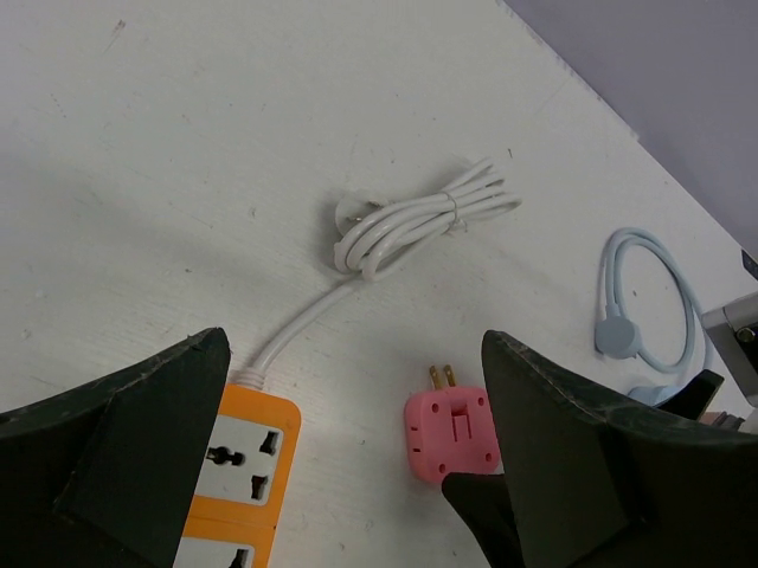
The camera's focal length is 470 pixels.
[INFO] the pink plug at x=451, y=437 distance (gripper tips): 7in
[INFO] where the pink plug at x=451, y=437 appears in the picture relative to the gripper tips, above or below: below
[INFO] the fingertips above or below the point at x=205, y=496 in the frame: above
